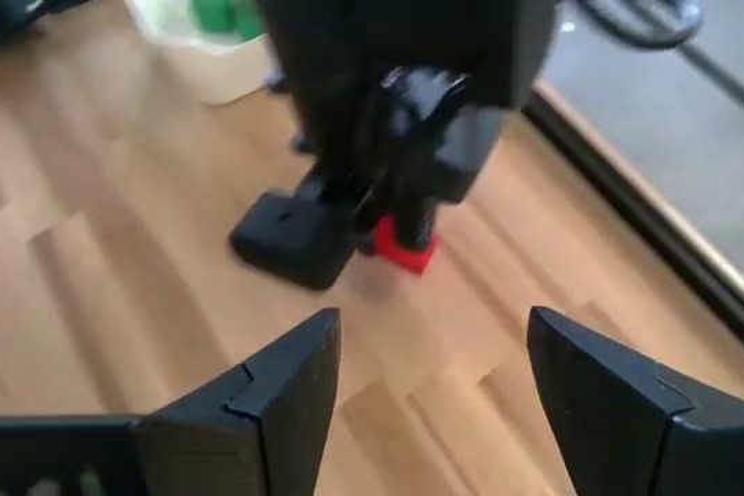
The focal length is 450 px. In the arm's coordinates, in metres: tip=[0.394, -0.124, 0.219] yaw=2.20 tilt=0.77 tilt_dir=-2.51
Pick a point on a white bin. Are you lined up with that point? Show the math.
White bin: at (218, 62)
Going straight down, the gripper lands at: (413, 403)
Offset right in the picture: about -0.160 m
Offset up in the picture: about 0.260 m
Picture right, in the arm's axes = (cos(yaw), sin(yaw)) = (cos(2.20), sin(2.20)) = (-0.589, 0.808)
Picture up, in the arm's axes = (-sin(yaw), cos(yaw)) = (-0.808, -0.589)
Move = offset right * picture right + offset up * picture up = -0.160 * (-0.589, 0.808) + 0.260 * (-0.808, -0.589) = (-0.116, -0.282) m
Target = tip + move = (0.394, -0.124) + (-0.116, -0.282) = (0.278, -0.406) m
Distance to move = sqrt((-0.116)^2 + (-0.282)^2) = 0.305 m
Lined up (within 0.02 m)? 0.305 >= 0.02, so no
